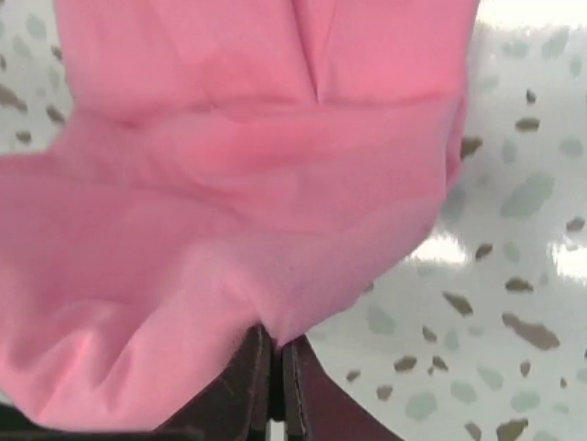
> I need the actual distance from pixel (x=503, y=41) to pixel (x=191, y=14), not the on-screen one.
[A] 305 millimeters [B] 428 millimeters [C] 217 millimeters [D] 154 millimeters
D
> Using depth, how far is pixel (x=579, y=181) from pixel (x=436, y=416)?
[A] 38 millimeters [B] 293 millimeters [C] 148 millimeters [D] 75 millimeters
C
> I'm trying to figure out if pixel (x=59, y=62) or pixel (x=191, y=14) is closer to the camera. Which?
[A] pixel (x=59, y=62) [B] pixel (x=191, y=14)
B
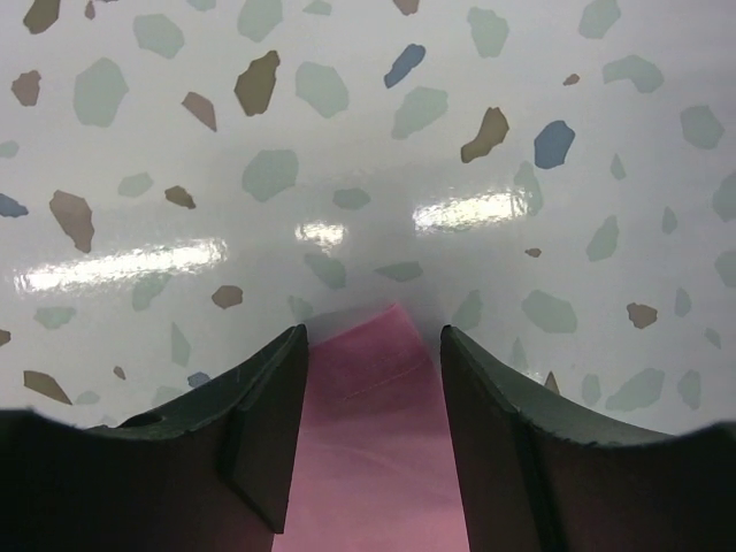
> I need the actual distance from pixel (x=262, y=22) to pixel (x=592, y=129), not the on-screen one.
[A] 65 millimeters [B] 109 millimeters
B
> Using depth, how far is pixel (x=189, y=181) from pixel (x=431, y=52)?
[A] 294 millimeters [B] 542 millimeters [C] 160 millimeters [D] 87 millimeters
D
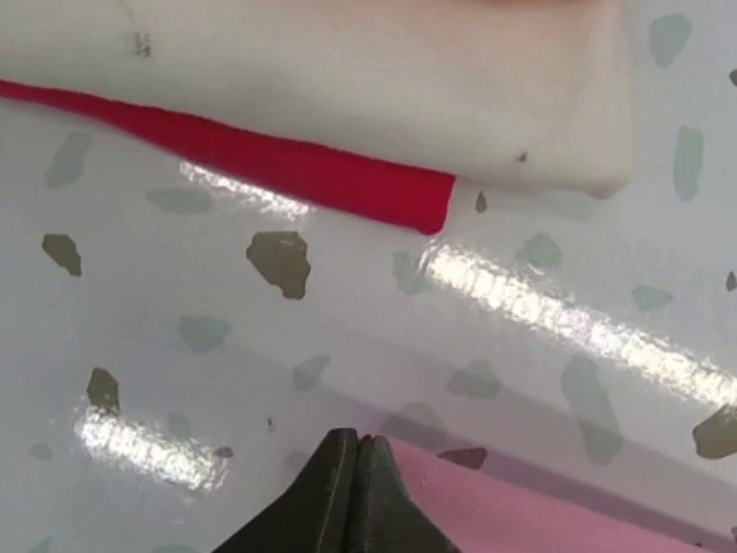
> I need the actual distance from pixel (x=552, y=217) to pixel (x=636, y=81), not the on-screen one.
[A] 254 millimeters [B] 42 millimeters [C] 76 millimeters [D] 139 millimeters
B
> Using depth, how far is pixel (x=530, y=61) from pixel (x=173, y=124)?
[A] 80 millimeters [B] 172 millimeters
A
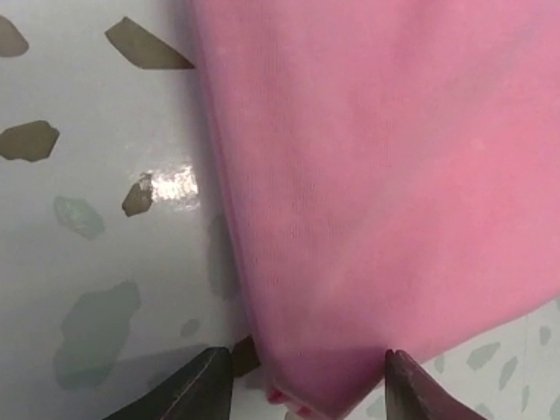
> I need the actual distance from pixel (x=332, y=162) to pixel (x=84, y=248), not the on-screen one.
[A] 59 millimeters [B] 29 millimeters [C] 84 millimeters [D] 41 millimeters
A
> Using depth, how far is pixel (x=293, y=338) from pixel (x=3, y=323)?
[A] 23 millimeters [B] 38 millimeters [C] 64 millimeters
C
